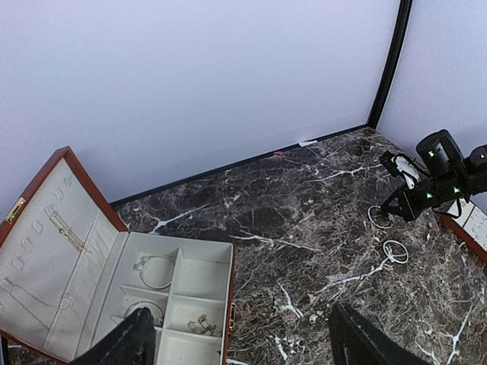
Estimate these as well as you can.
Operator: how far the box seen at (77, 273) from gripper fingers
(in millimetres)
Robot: 289
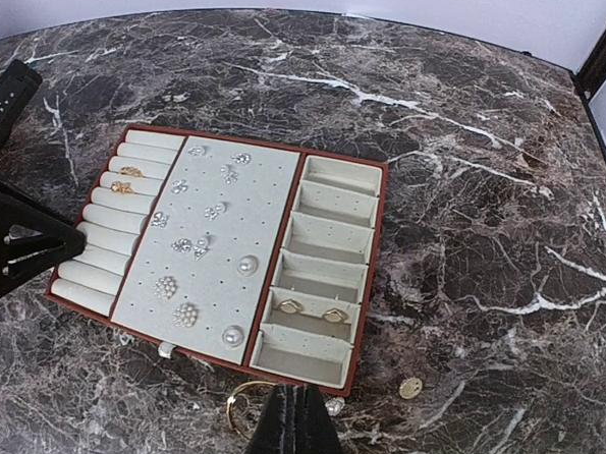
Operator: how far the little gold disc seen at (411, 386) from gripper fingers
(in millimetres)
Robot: 129
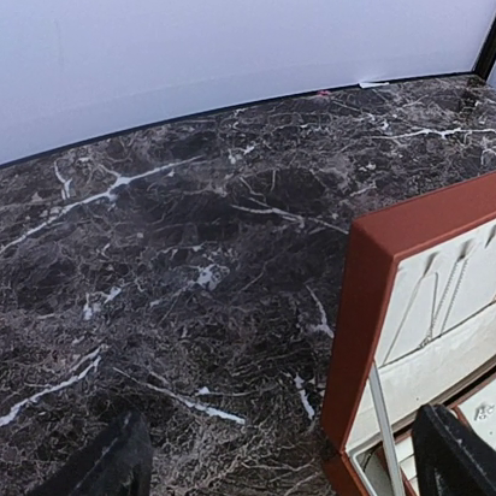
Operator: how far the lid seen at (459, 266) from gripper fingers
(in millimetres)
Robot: 158
